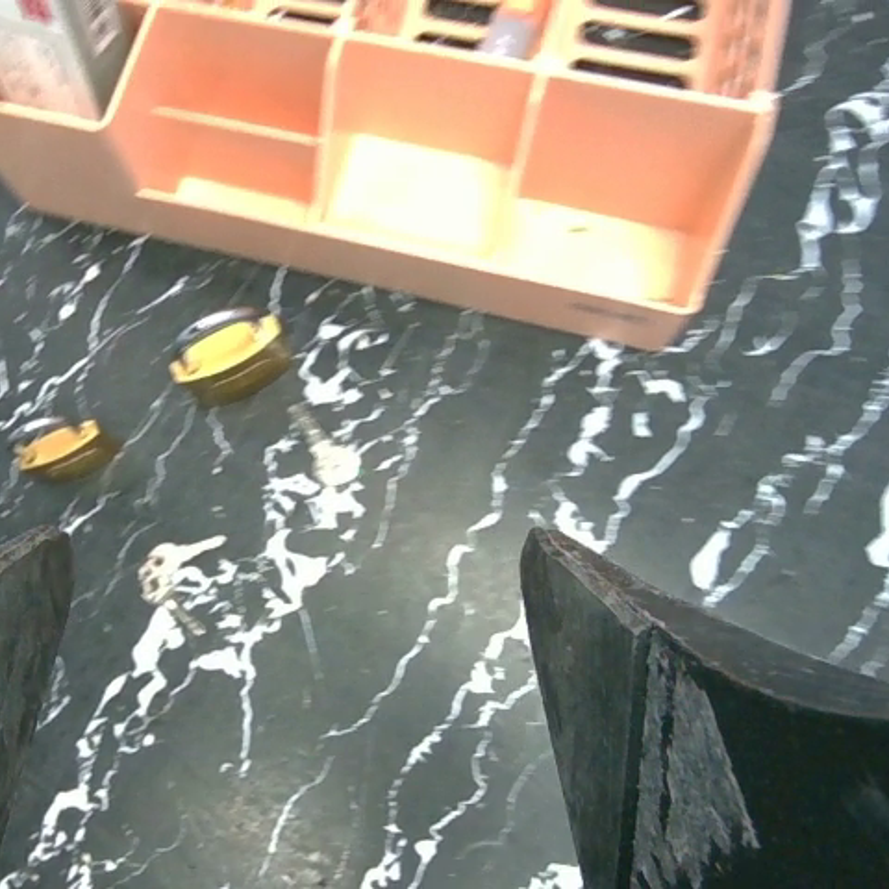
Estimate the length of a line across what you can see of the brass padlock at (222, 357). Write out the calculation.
Actual size ≈ 5.0 cm
Edges: (171, 375), (283, 337)
Size in the image = √((283 − 171)² + (375 − 337)²) = 118 px
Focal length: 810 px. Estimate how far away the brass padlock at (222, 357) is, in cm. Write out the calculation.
Distance from the camera = focal length × actual size / size in the image = 810 × 5.0 / 118 = 34.3 cm
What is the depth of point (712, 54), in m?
0.388
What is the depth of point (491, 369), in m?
0.367
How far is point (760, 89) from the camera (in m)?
0.291
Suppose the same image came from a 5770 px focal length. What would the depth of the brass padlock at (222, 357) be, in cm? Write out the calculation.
Distance from the camera = focal length × actual size / size in the image = 5770 × 5.0 / 118 = 244.5 cm
